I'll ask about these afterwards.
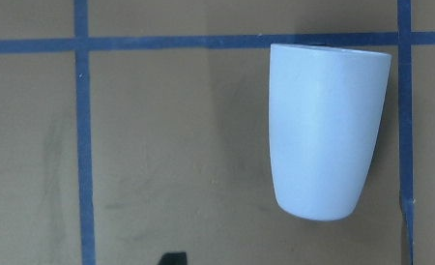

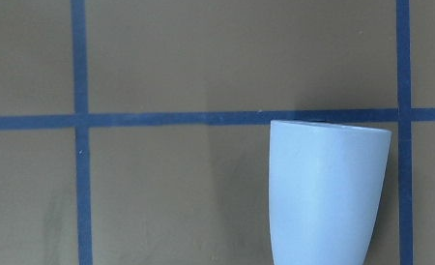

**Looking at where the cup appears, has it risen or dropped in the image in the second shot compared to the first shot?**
Dropped

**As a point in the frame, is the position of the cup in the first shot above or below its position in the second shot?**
Above

